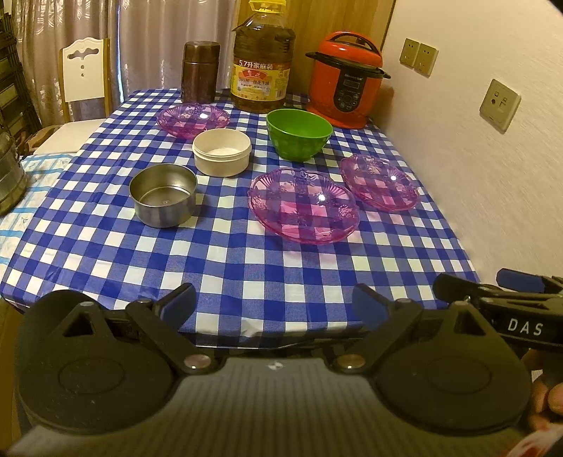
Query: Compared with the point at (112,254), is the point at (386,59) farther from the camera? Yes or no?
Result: yes
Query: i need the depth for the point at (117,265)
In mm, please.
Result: approx. 317mm
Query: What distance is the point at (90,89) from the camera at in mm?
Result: approx. 1132mm
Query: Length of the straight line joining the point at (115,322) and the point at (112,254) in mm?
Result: approx. 307mm
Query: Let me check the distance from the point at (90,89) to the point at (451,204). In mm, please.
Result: approx. 1795mm
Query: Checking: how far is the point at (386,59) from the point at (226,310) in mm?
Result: approx. 907mm
